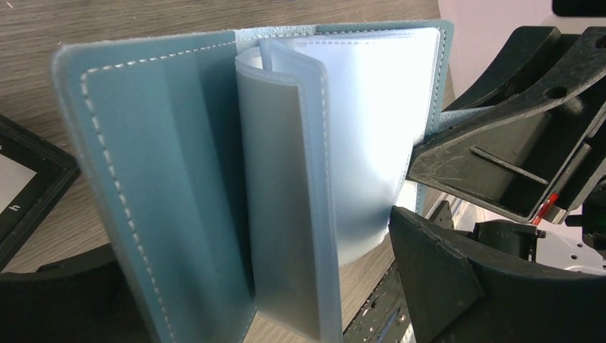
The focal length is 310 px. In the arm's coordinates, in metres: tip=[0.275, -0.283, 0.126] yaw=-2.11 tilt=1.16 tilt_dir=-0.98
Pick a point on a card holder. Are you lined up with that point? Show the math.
Card holder: at (192, 130)
Where the gripper would land if lowered vertically: (296, 210)
Gap right in the picture ≈ -0.071 m
Gap up in the picture ≈ 0.020 m
Picture right, in the arm's axes = (cos(yaw), sin(yaw)) = (cos(-2.11), sin(-2.11)) = (-0.513, -0.858)
Picture up, in the arm's axes = (-sin(yaw), cos(yaw)) = (0.858, -0.513)
Move = gap right * picture right + gap up * picture up = -0.071 * (-0.513, -0.858) + 0.020 * (0.858, -0.513) = (0.054, 0.051) m
New position = tip + move = (0.275, -0.283) + (0.054, 0.051) = (0.329, -0.232) m
Distance to move = sqrt(0.054^2 + 0.051^2) = 0.074 m
Lined up (within 0.02 m)? 0.074 >= 0.02, so no
